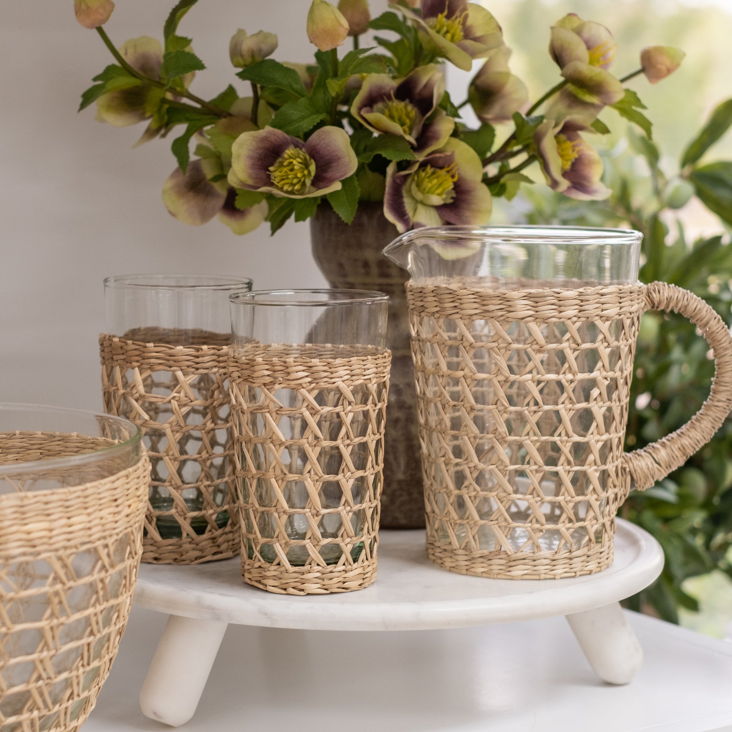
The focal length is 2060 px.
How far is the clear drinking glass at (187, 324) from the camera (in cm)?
105.5
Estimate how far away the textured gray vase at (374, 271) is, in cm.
111.7
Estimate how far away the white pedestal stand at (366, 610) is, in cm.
101.5
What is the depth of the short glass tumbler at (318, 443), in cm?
99.5
